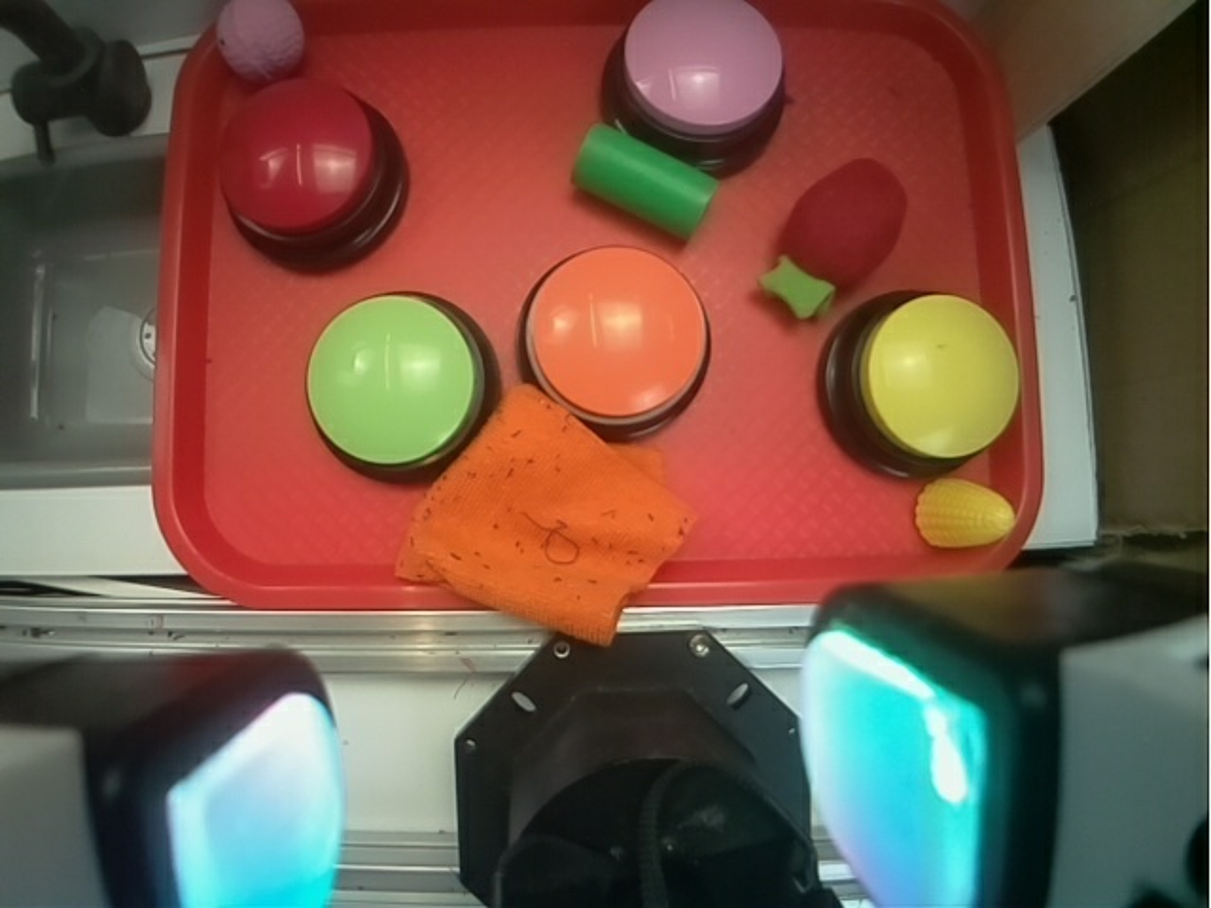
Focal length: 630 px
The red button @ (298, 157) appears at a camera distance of 26.9cm.
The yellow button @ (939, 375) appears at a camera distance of 26.3cm.
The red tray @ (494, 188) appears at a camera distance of 29.8cm.
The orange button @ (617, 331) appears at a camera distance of 26.9cm.
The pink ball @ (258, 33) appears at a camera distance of 27.7cm.
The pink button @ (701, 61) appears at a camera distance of 26.5cm.
